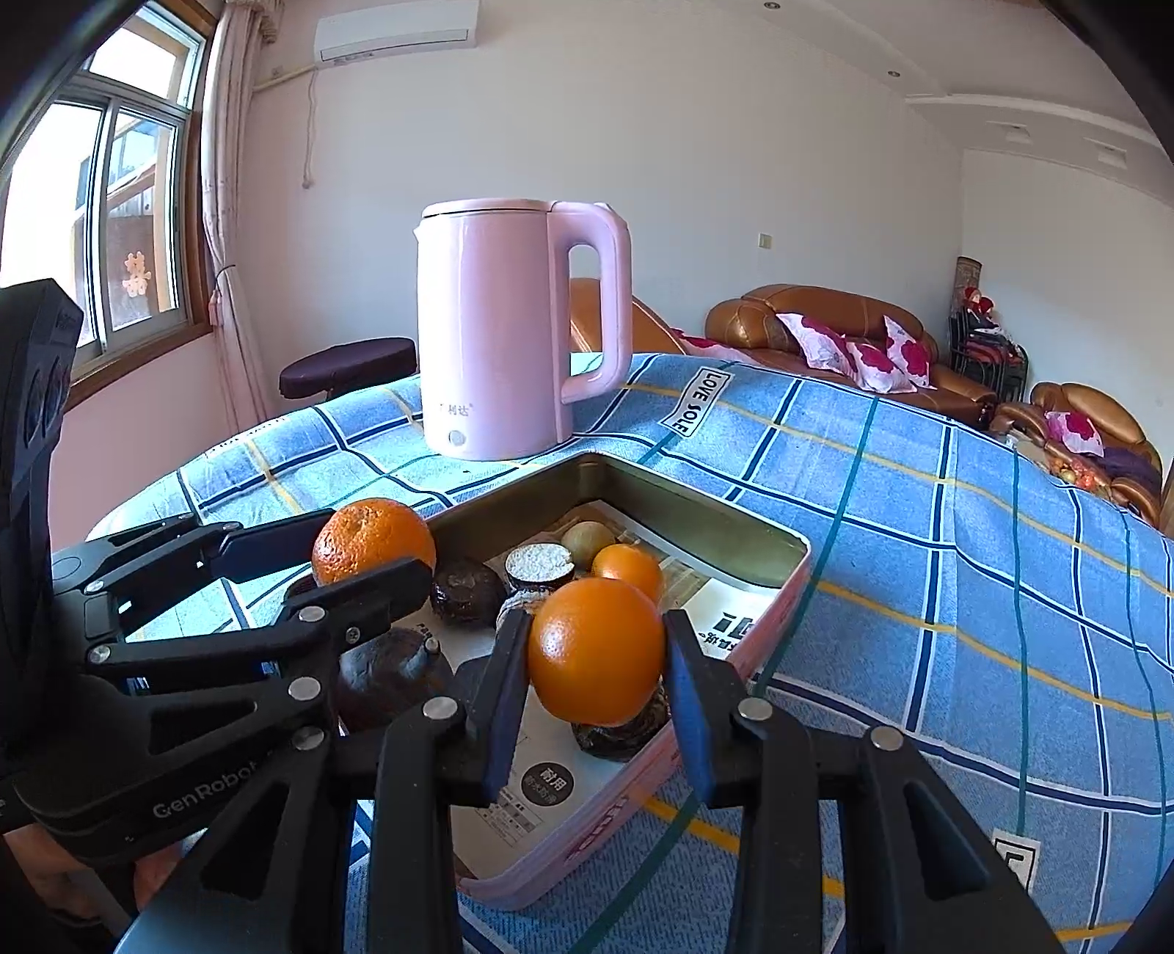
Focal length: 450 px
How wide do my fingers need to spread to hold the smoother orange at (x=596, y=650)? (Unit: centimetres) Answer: 3.4 cm
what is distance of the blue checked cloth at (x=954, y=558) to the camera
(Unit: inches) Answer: 9.1 in
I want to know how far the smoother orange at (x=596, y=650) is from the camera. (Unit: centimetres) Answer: 10.2 cm
